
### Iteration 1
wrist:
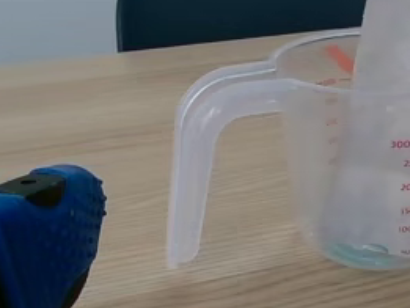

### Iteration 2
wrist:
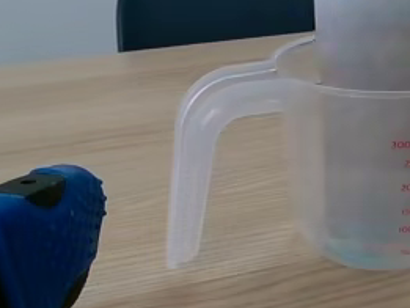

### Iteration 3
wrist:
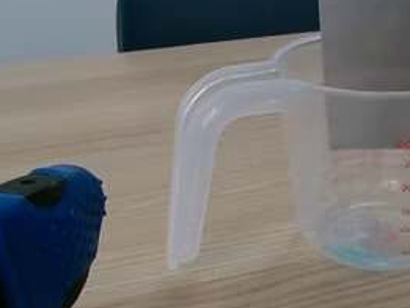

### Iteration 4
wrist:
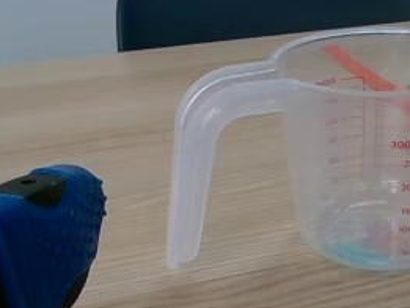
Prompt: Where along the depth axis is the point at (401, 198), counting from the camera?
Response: 23.4 cm

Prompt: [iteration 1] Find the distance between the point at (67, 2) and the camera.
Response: 144.7 cm

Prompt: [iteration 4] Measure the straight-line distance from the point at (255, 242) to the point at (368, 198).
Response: 7.3 cm

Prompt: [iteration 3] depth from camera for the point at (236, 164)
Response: 37.4 cm

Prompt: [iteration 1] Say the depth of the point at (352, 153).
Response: 22.7 cm

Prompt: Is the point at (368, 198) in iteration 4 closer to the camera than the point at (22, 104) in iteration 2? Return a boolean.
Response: True

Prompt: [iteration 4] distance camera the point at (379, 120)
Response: 21.6 cm

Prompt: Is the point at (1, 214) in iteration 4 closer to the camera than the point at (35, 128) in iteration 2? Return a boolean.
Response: True

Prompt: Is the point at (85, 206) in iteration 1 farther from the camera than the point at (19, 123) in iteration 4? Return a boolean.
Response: False

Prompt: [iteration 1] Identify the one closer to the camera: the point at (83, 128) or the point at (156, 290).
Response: The point at (156, 290)

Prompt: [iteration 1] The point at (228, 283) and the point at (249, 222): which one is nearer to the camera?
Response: The point at (228, 283)

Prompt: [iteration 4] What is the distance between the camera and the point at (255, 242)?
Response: 29.3 cm

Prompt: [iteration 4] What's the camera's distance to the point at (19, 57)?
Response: 146.2 cm

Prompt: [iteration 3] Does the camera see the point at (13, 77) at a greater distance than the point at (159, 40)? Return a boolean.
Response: False

